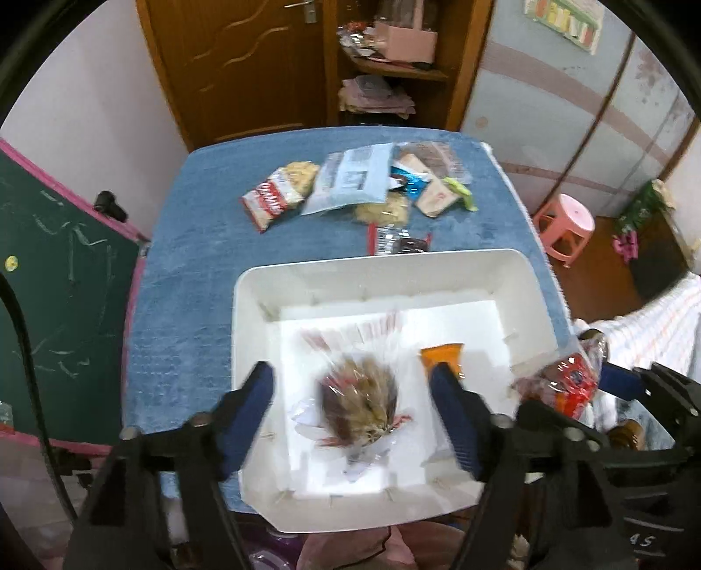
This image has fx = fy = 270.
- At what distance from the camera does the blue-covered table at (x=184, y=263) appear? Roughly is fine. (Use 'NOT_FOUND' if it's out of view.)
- 350 mm
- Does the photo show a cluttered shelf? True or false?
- true
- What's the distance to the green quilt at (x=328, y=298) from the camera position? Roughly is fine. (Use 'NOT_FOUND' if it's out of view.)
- NOT_FOUND
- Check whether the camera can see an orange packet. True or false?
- true
